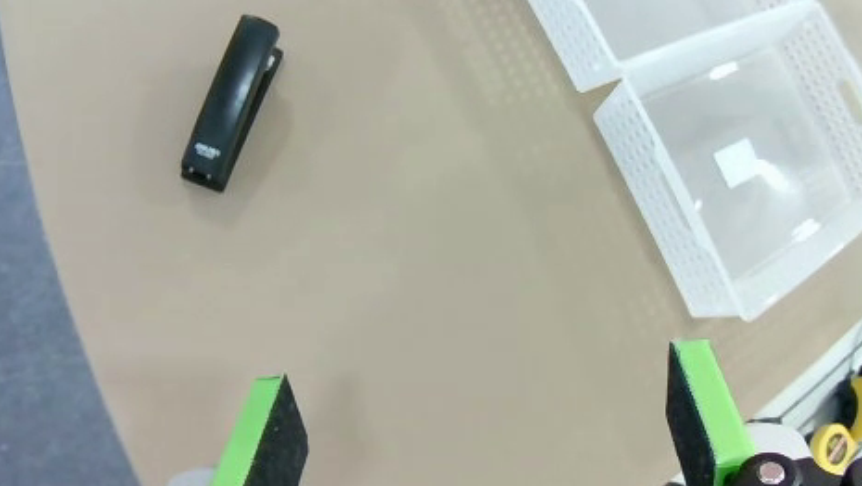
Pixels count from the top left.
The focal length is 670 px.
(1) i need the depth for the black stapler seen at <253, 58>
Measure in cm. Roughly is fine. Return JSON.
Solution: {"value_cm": 44}
